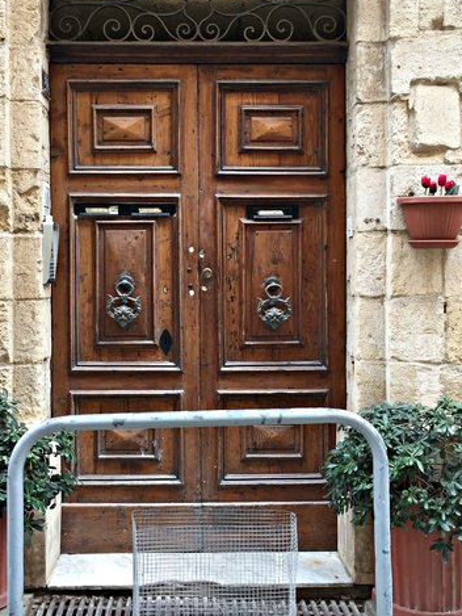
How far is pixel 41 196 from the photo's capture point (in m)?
4.05

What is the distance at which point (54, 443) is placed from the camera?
4007 millimetres

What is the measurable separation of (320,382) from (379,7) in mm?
2122

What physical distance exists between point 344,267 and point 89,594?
2.30 metres

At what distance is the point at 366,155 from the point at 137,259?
4.66 ft

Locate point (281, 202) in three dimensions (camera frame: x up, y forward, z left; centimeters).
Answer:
(61, 447, -29)

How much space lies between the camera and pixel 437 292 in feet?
13.3

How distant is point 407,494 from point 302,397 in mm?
1055

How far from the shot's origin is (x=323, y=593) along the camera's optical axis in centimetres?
418

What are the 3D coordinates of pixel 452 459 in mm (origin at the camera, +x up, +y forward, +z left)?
(-736, 3823, -1079)

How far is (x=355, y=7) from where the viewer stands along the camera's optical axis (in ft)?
13.7

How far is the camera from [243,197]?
444 centimetres

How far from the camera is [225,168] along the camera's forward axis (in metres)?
4.43

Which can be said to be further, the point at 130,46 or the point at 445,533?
the point at 130,46

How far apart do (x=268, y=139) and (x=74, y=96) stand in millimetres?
1159

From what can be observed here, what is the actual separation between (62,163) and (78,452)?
5.51 feet

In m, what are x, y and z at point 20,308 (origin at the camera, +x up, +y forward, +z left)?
(0.00, 4.07, 1.13)

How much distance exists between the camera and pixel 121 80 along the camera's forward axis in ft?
14.3

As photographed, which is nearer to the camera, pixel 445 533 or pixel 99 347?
pixel 445 533

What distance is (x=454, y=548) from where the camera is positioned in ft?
12.4
